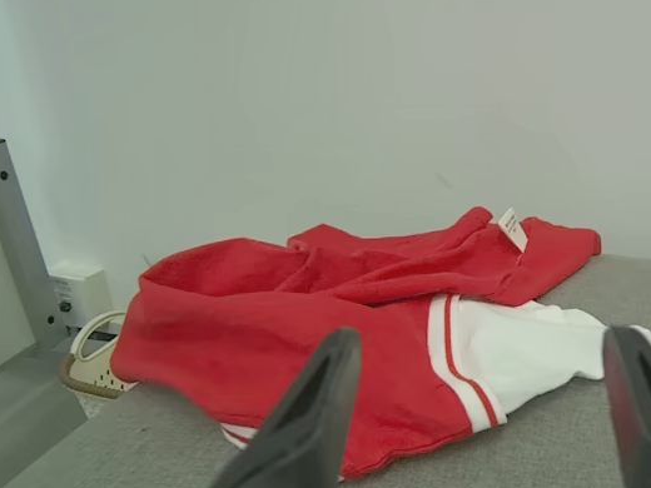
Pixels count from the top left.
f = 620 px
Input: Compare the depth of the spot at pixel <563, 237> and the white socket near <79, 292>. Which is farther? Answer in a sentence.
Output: It would be the white socket near <79, 292>.
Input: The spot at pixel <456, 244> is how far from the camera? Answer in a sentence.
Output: Its depth is about 45.0 centimetres.
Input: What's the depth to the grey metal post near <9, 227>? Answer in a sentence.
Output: Its depth is about 89.4 centimetres.
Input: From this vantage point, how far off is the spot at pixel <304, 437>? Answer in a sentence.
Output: The spot at pixel <304, 437> sits about 8.1 centimetres away.
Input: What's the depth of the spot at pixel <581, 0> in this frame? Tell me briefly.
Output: About 56.1 centimetres.
